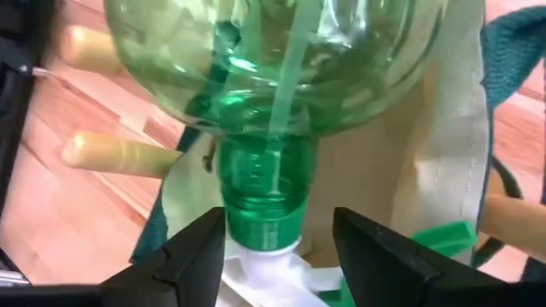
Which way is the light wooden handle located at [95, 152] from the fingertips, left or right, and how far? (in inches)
left: 3.1 in
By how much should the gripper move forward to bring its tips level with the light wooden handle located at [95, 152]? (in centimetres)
2.4 cm
